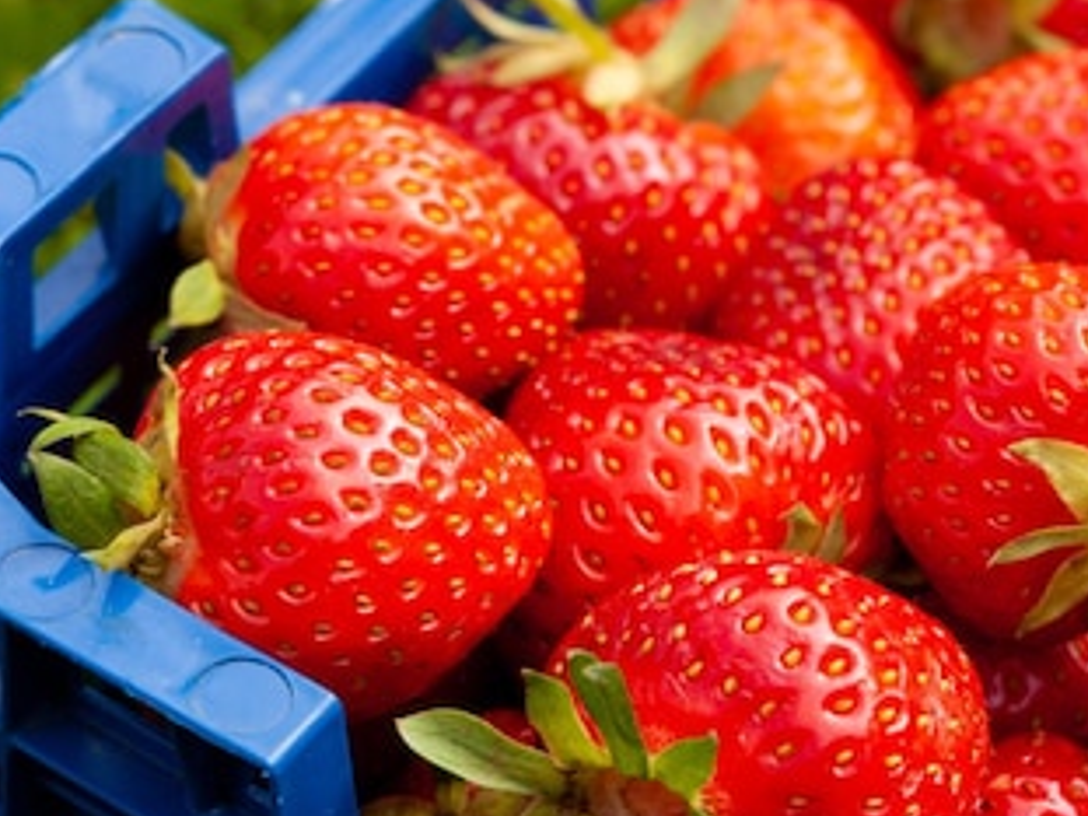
- How far is the strawberry seen at (732, 761) from the strawberry green calyx seen at (596, 40)?
- 10.0 centimeters
- The strawberry leaf seen at (481, 754): how long?
- 1.5 centimeters
- Tell me how far into the scene the strawberry green calyx seen at (596, 40) sits, measured from the camera.
- 50.1 centimeters
